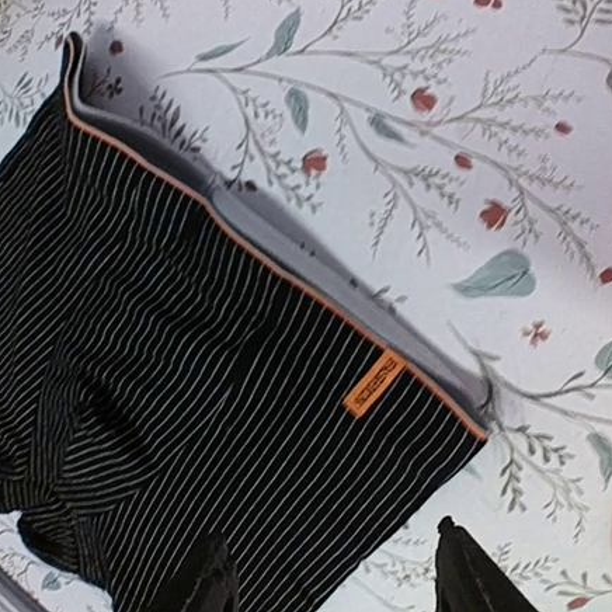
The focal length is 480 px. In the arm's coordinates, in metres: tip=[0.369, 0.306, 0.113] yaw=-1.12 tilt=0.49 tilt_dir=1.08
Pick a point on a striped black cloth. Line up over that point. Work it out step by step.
Striped black cloth: at (153, 381)
Where the gripper would land: (407, 427)
Gap right in the picture: about -0.125 m
Gap up in the picture: about 0.013 m
Picture right, in the arm's axes = (cos(yaw), sin(yaw)) = (cos(-1.12), sin(-1.12)) = (0.436, -0.900)
Picture up, in the arm's axes = (-sin(yaw), cos(yaw)) = (0.900, 0.436)
Move = gap right * picture right + gap up * picture up = -0.125 * (0.436, -0.900) + 0.013 * (0.900, 0.436) = (-0.043, 0.118) m
Goal = tip + move = (0.369, 0.306) + (-0.043, 0.118) = (0.326, 0.424) m
Length of the move = sqrt((-0.043)^2 + 0.118^2) = 0.126 m
Lined up before the move (within 0.02 m)? 0.126 >= 0.02, so no
